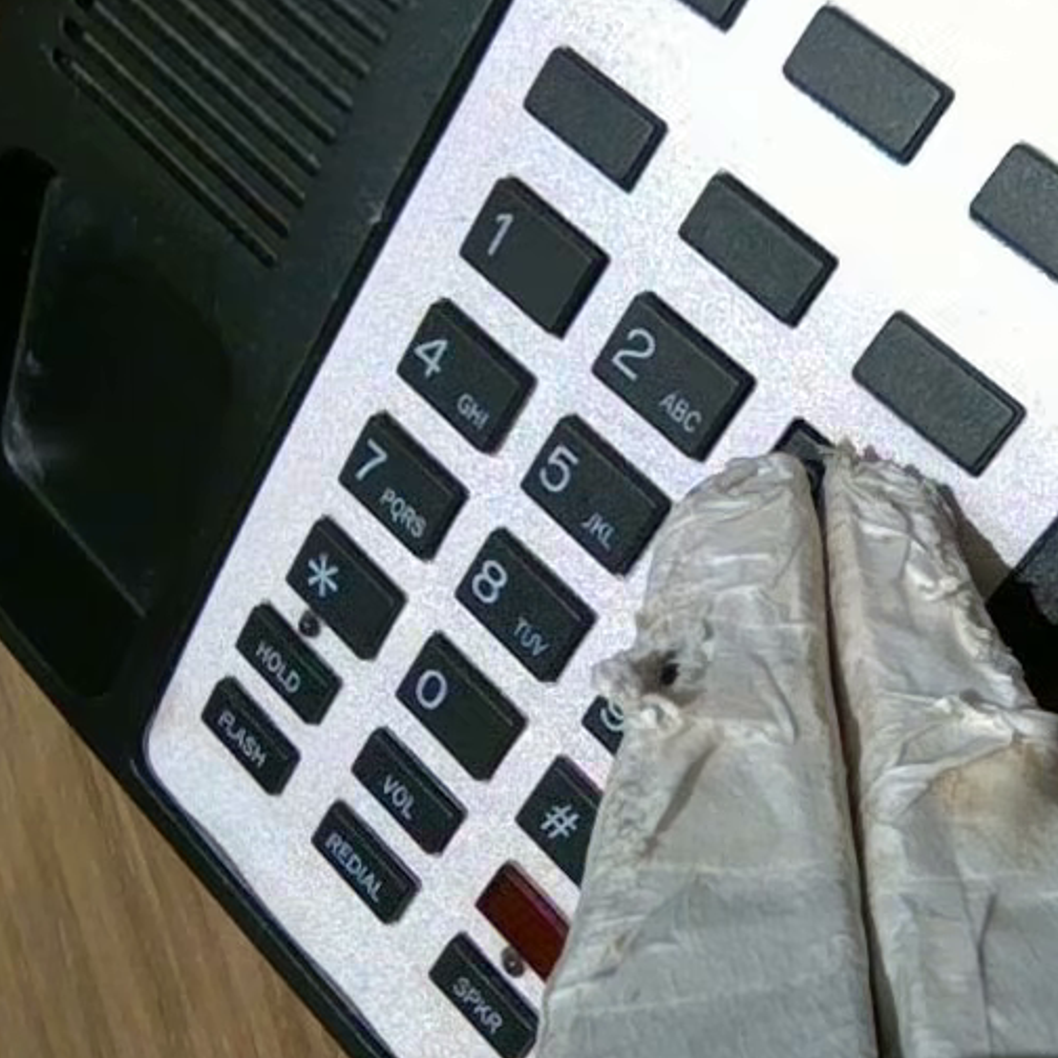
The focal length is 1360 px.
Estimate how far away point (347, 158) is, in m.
0.15
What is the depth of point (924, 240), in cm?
12.0
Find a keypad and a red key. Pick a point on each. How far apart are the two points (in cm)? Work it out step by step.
Keypad: pixel (676, 381), depth ≈ 13.2 cm
Red key: pixel (517, 910), depth ≈ 15.1 cm
Offset in the image plane ≈ 5.9 cm
Depth offset = 15.1 - 13.2 = 1.9 cm
Distance = sqrt(offset in the image plane^2 + depth offset^2) = sqrt(5.9^2 + 1.9^2) = 6.2 cm
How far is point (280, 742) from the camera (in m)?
0.16
